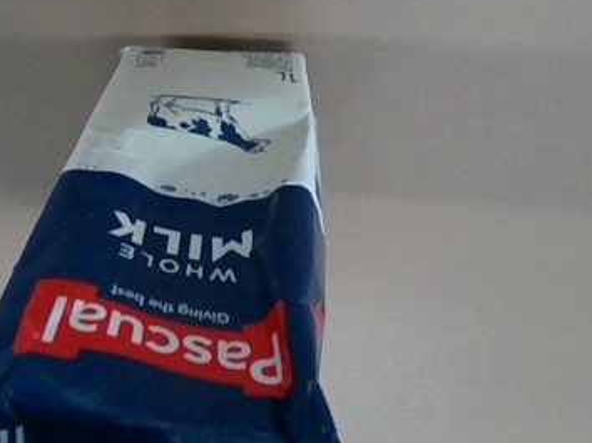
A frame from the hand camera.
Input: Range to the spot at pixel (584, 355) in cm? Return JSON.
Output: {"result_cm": 40.7}
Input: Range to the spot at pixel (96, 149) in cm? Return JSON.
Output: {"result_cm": 17.3}
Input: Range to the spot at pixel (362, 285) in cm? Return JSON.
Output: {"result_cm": 37.1}
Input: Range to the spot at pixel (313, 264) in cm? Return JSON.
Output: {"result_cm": 14.2}
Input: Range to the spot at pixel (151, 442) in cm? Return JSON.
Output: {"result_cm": 9.9}
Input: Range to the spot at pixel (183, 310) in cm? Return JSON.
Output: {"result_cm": 12.3}
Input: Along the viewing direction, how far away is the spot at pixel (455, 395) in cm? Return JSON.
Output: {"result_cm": 43.2}
